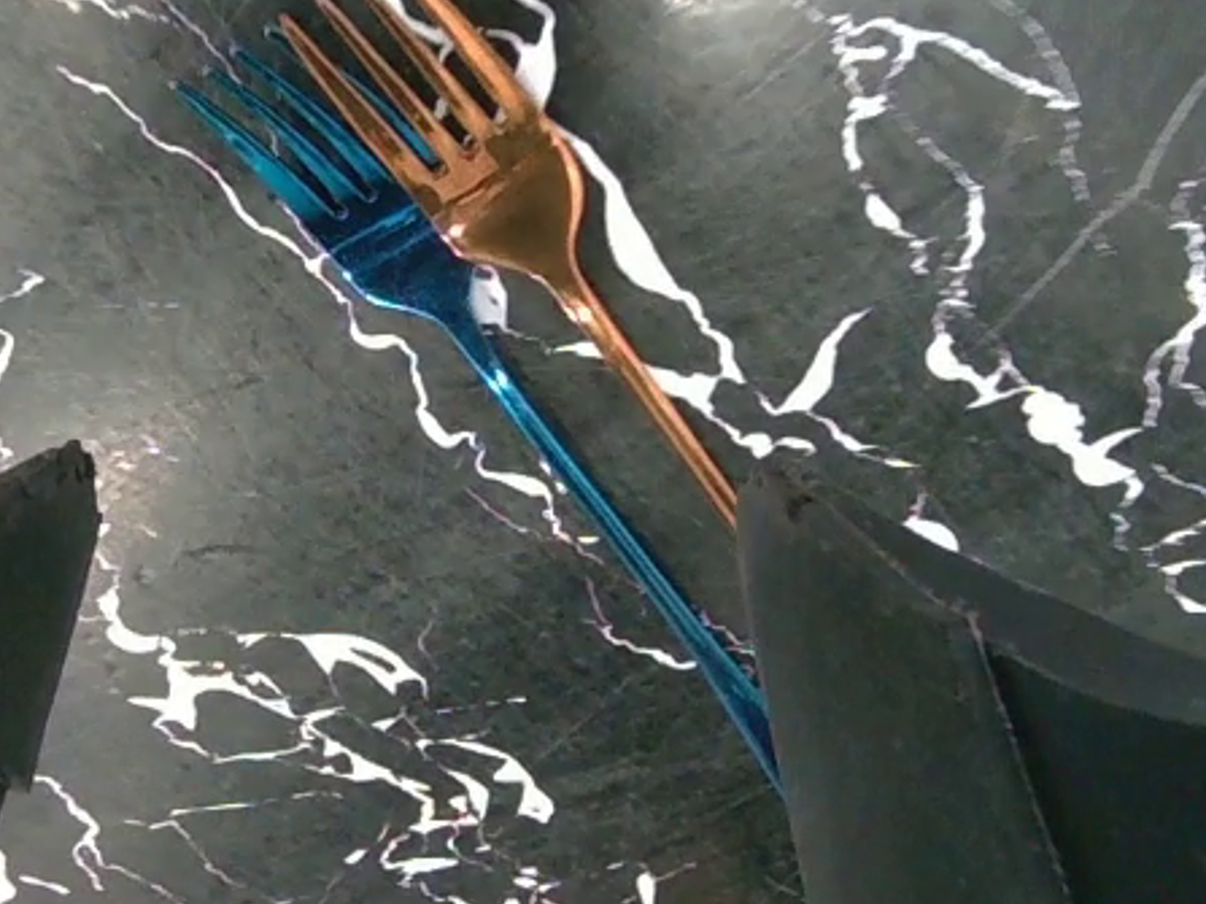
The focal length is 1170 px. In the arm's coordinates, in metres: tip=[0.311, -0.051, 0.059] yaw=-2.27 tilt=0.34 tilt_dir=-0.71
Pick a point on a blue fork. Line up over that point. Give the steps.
Blue fork: at (319, 168)
Spot straight below the gripper: (415, 295)
Error right in the image ≈ -0.014 m
Error up in the image ≈ 0.024 m
Image right, in the arm's axes = (cos(yaw), sin(yaw)) = (cos(-2.27), sin(-2.27)) = (-0.644, -0.765)
Image up, in the arm's axes = (-sin(yaw), cos(yaw)) = (0.765, -0.644)
Move = error right * image right + error up * image up = -0.014 * (-0.644, -0.765) + 0.024 * (0.765, -0.644) = (0.027, -0.005) m
New position = tip + move = (0.311, -0.051) + (0.027, -0.005) = (0.338, -0.056) m
Distance to move = sqrt(0.027^2 + (-0.005)^2) = 0.027 m
Lined up before the move (within 0.02 m)? 0.027 >= 0.02, so no
